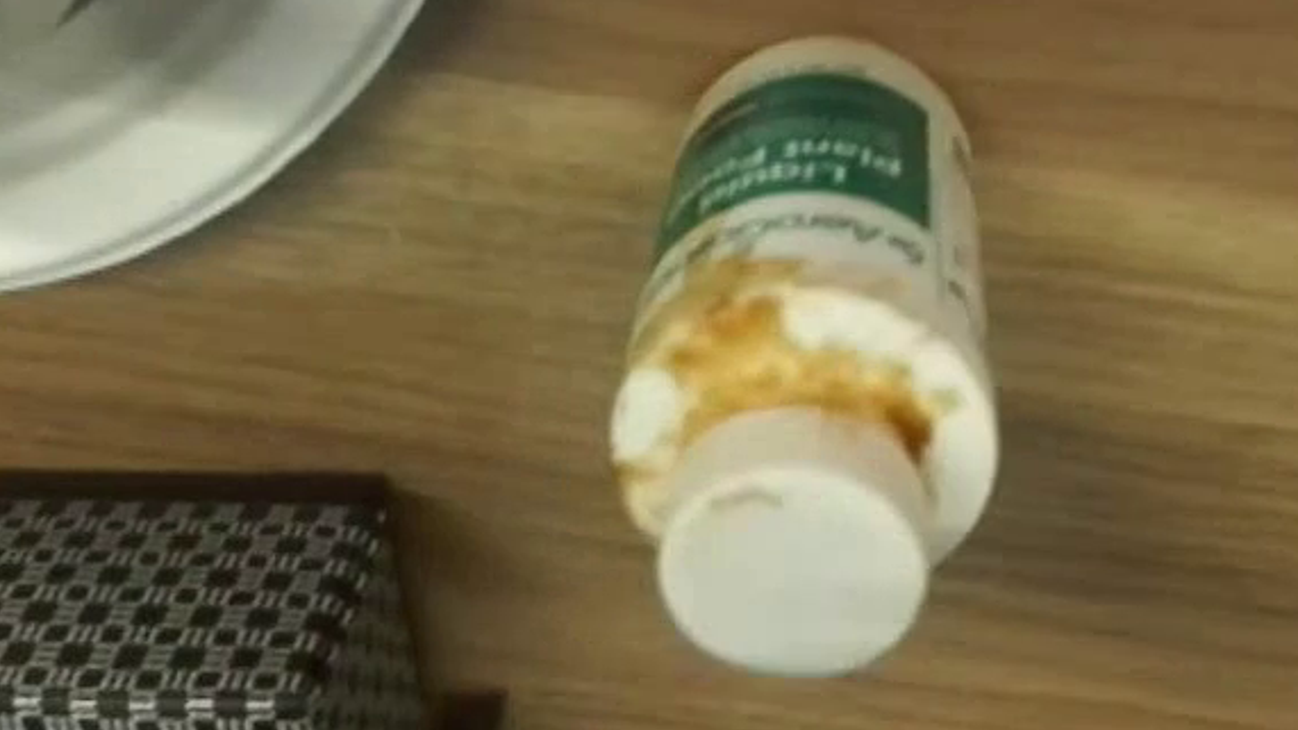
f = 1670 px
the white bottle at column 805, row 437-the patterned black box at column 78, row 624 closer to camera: the white bottle
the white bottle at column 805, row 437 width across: 38mm
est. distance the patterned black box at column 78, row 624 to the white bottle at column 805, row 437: 133mm
